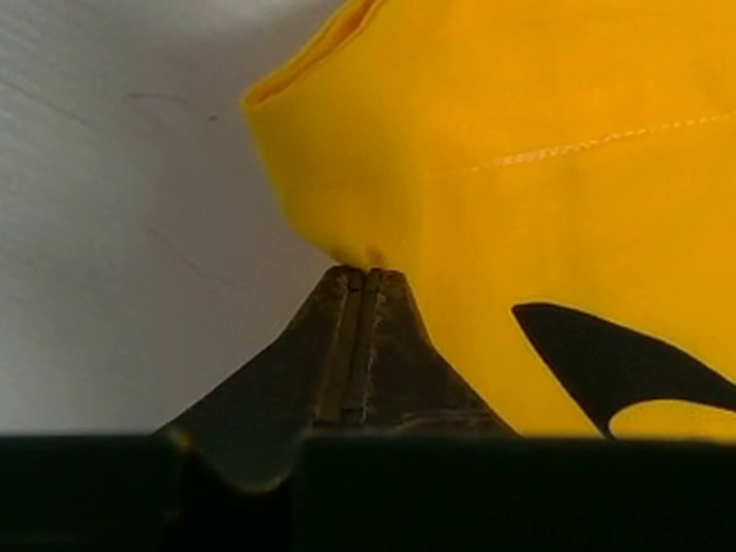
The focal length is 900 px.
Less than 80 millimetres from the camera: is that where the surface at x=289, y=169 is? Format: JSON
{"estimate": false}
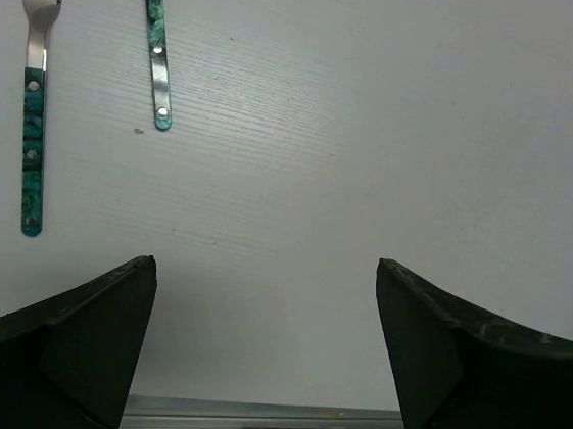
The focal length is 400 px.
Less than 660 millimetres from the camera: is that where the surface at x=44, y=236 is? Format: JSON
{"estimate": true}
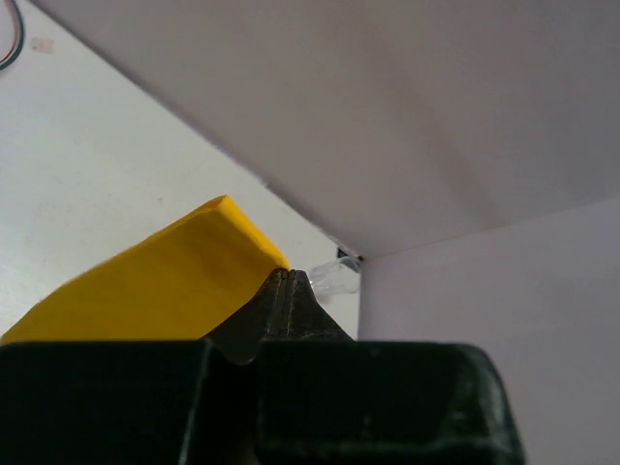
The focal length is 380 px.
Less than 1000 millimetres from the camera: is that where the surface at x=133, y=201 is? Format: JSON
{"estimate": true}
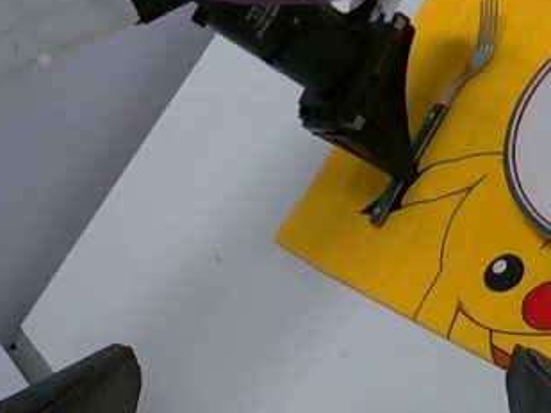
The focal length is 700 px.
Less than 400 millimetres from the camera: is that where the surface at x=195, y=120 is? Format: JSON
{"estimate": false}
